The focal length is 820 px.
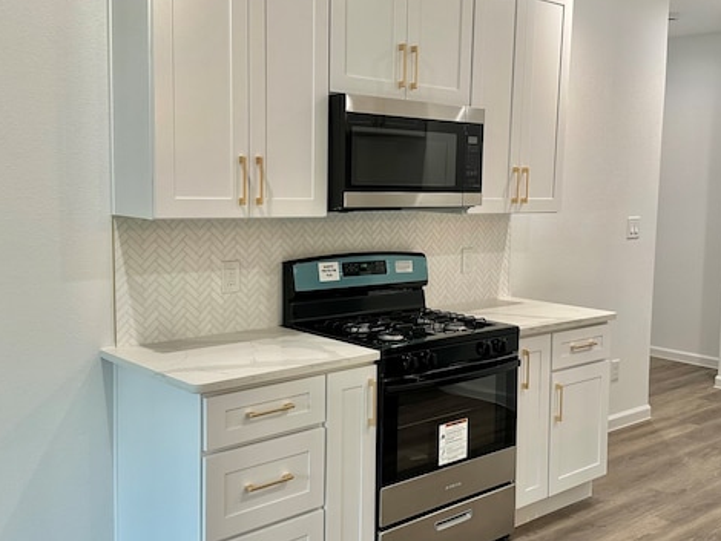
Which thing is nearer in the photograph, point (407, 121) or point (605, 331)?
point (407, 121)

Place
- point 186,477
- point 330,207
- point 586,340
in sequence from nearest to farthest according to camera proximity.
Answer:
point 186,477
point 330,207
point 586,340

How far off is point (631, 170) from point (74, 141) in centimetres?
325

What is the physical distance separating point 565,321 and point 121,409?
1.80 meters

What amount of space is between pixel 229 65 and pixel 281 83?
205mm

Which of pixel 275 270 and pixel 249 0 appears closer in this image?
pixel 249 0

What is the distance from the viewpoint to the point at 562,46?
3.71m

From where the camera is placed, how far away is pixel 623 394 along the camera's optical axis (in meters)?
4.84

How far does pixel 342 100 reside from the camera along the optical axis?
287cm

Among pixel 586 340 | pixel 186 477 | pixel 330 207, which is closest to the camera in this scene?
pixel 186 477

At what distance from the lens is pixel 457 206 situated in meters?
3.33

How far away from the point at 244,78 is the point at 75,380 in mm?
1135

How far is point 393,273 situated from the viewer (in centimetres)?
345

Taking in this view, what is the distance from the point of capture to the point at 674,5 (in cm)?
534

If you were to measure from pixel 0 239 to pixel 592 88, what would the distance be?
314 centimetres

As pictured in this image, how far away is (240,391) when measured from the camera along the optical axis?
7.92 feet

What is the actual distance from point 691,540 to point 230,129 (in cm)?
246

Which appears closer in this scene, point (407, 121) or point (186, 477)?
point (186, 477)

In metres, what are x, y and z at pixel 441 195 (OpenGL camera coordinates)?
(0.32, 0.30, -3.24)

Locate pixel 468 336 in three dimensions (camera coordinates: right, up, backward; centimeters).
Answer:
(40, -24, -300)

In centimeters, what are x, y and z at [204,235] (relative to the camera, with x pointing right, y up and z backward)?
(-56, 13, -295)

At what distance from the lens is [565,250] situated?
4395mm

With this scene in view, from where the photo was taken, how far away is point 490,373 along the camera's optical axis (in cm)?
309
